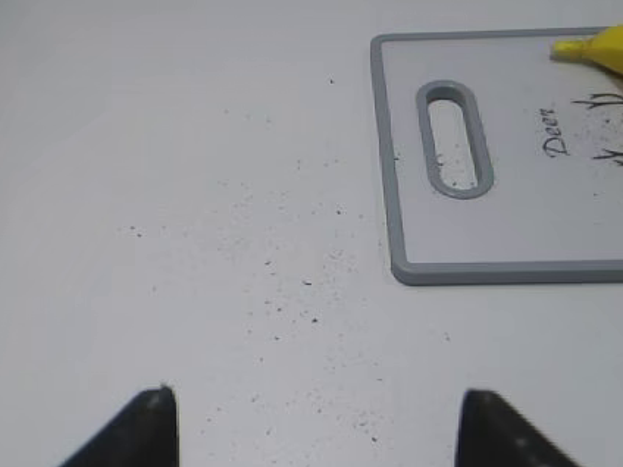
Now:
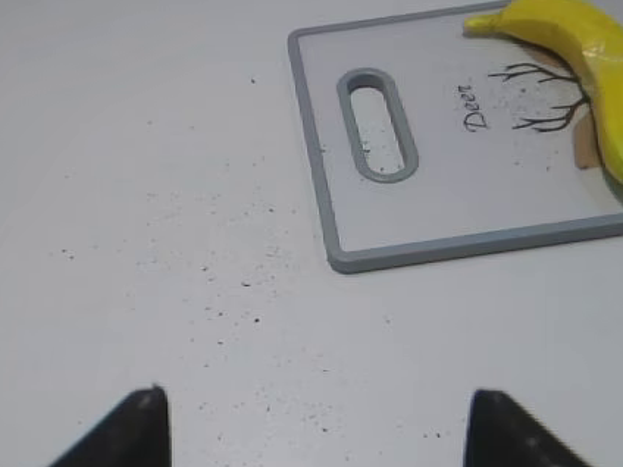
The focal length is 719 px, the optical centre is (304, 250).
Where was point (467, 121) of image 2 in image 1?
[547, 145]
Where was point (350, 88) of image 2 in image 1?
[429, 99]
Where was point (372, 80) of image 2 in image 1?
[452, 93]
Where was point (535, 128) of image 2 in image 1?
[616, 161]
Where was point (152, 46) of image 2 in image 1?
[235, 36]
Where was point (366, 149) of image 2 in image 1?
[440, 162]
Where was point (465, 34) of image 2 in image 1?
[552, 57]
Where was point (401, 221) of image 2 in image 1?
[470, 238]
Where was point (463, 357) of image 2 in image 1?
[521, 384]
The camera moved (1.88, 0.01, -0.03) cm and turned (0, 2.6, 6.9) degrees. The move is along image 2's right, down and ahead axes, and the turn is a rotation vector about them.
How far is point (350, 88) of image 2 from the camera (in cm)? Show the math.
Match in image 1: (429, 99)
Lens distortion: small
Without the rotation = (429, 99) rotated by (0, -2.6, -6.9) degrees = (377, 88)
Parallax in x = 377 - 350 = 27 px
Pixels from centre = 377 - 304 = 73 px
Depth = (focal length * move right - pixels from centre * move ahead) / parallax = (719 * 1.88 - 73 * (-0.03)) / 27 = (1351.72 - (-2.19)) / 27 = 1353.91 / 27 = 50.1 cm
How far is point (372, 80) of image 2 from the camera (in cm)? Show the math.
Match in image 1: (452, 93)
Lens distortion: small
Without the rotation = (452, 93) rotated by (0, -2.6, -6.9) degrees = (399, 80)
Parallax in x = 399 - 372 = 27 px
Pixels from centre = 399 - 304 = 95 px
Depth = (focal length * move right - pixels from centre * move ahead) / parallax = (719 * 1.88 - 95 * (-0.03)) / 27 = (1351.72 - (-2.85)) / 27 = 1354.57 / 27 = 50.2 cm
